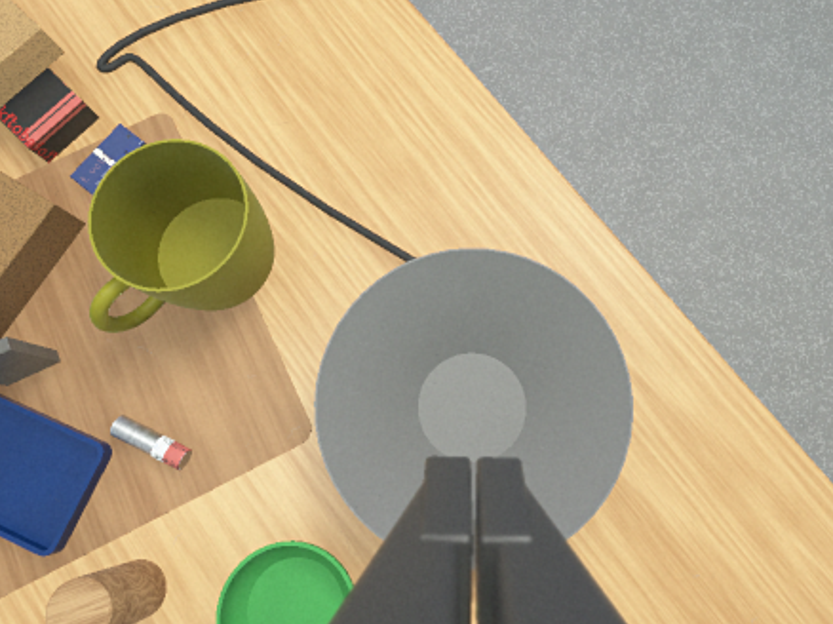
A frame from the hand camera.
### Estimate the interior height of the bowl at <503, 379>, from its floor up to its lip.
48 mm

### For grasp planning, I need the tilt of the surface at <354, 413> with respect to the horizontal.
42 deg

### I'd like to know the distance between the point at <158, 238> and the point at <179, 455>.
145 mm

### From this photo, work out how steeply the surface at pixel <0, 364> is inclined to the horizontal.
89 deg

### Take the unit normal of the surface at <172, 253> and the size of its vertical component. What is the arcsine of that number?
90 deg

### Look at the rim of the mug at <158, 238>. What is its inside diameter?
88 mm

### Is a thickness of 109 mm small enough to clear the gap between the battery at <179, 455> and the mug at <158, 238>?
no

